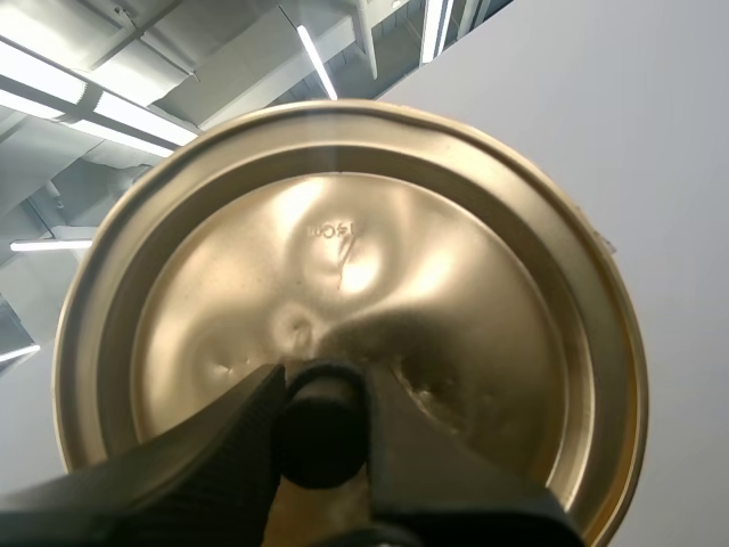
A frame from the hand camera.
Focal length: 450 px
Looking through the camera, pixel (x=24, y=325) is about 106.6in away.
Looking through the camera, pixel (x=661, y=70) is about 19.1in away.
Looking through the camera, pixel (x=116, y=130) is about 54.2in away.
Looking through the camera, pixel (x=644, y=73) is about 19.2in away.
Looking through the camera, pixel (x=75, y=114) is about 47.5in away.
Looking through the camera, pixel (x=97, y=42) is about 86.4in away.
